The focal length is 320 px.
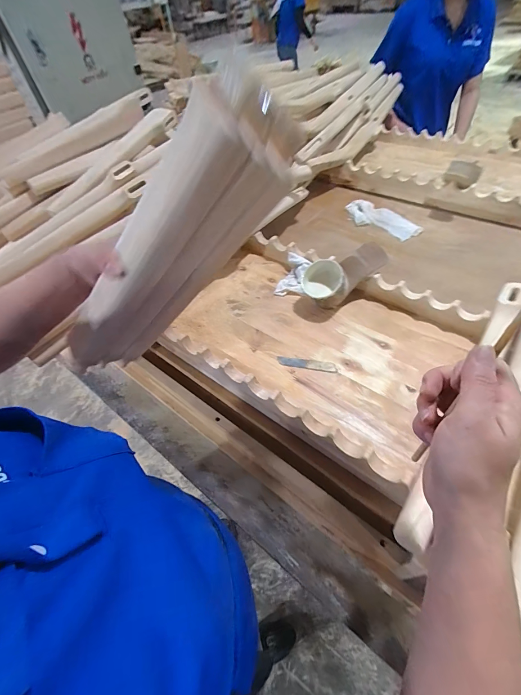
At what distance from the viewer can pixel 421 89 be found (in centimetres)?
128.3

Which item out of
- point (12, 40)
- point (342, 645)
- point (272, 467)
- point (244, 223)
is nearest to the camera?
point (244, 223)

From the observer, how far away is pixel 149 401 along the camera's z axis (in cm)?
75.8

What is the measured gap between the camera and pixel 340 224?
87.3 cm

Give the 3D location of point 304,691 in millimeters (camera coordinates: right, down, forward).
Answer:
(131, 1034, 946)

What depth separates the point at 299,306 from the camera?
2.094 feet

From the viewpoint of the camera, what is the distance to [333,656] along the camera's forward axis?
988mm

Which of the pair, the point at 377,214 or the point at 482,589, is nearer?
the point at 482,589

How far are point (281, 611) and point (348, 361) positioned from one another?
3.317ft

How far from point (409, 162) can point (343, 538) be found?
1.12 meters

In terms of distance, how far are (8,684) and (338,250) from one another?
85.6 cm

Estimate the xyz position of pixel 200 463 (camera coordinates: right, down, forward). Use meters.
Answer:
(-0.123, 0.238, 0.646)

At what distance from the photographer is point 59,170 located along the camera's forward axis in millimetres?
734

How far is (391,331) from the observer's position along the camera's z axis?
0.59 metres

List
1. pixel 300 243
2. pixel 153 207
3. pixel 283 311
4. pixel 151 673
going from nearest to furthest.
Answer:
1. pixel 151 673
2. pixel 153 207
3. pixel 283 311
4. pixel 300 243

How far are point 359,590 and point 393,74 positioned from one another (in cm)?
168.9

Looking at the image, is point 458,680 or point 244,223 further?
point 244,223

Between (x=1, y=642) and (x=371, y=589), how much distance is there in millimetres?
507

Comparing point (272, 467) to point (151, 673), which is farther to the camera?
point (272, 467)

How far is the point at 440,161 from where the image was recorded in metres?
1.02

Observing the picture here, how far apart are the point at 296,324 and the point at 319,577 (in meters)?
0.43

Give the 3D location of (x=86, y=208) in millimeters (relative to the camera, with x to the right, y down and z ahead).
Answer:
(-368, -296, 669)

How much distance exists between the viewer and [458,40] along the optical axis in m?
1.17
